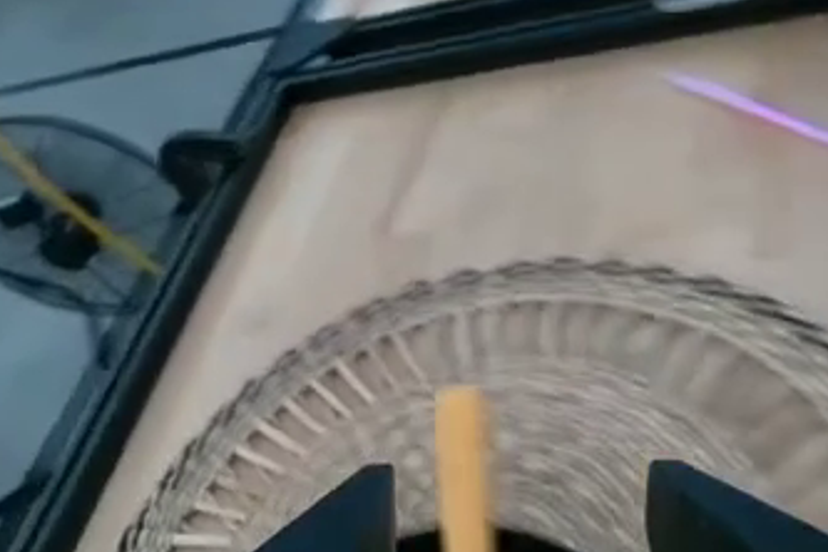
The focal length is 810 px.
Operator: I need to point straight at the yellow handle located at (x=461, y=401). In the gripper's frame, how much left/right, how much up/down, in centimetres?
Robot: left: 0.4 / down: 5.4
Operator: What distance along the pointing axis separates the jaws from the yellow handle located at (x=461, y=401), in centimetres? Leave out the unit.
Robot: 15.5
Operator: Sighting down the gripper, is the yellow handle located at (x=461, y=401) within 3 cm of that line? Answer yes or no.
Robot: No
